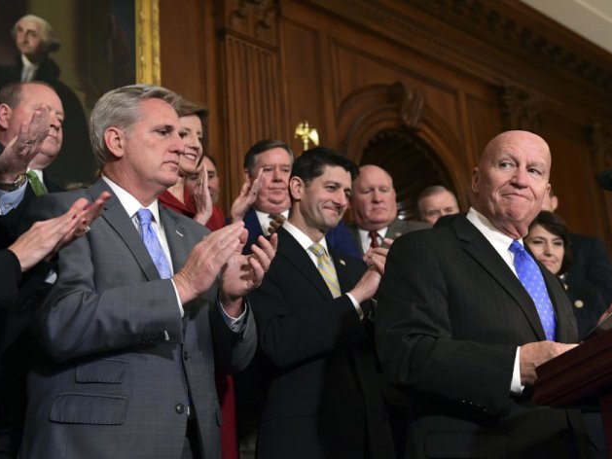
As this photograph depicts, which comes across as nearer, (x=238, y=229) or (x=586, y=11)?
(x=238, y=229)

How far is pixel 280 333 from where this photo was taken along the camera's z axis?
267 centimetres

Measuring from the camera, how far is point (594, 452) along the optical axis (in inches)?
95.6

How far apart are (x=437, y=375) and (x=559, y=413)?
40 centimetres

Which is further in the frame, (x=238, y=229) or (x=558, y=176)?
(x=558, y=176)

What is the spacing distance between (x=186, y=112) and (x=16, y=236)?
3.37 feet

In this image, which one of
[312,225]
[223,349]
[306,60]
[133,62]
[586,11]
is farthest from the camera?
[586,11]

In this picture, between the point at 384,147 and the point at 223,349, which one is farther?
the point at 384,147

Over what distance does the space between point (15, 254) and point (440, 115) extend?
6031mm

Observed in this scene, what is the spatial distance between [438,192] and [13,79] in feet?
8.43

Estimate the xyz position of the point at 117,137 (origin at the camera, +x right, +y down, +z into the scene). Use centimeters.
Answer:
(-59, -29, 244)

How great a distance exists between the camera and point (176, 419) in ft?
6.69

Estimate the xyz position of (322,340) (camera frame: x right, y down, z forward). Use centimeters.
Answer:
(6, 38, 265)

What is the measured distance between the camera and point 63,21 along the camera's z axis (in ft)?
15.4

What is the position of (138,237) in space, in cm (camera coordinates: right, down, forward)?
(-48, 2, 224)

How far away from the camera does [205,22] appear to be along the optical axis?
219 inches

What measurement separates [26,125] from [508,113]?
6591 mm

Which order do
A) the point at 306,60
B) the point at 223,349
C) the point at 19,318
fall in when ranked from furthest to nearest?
the point at 306,60 → the point at 223,349 → the point at 19,318

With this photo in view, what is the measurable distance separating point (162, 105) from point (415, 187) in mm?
5172

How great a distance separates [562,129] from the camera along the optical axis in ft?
28.9

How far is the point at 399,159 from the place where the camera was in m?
7.47

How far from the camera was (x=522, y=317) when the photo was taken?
221cm

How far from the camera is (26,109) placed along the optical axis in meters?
3.06
